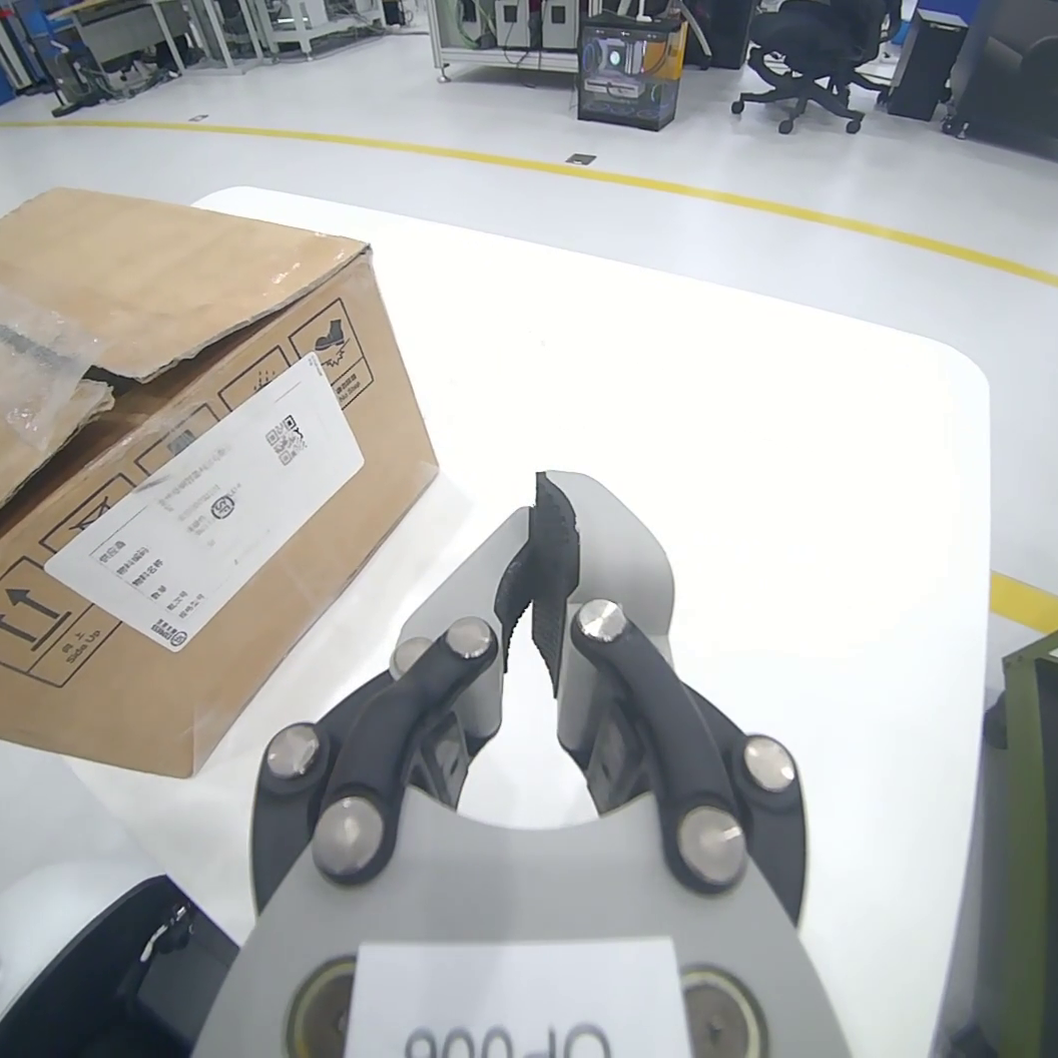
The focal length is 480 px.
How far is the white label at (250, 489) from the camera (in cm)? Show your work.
Actual size ≈ 12.8 cm
Opposite edges: (106, 610), (341, 414)
Size in the image = √((341 - 106)² + (610 - 414)²) = 306 px
Depth = focal length × actual size / size in the image = 480 × 12.8 / 306 = 20.1 cm
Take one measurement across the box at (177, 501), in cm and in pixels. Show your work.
Actual size ≈ 30.4 cm
Opposite edges: (177, 206), (177, 774)
Size in the image = 774 - 206 = 568 px
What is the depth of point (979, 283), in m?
1.52
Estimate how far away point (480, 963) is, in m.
0.05
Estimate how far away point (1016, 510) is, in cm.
102.4
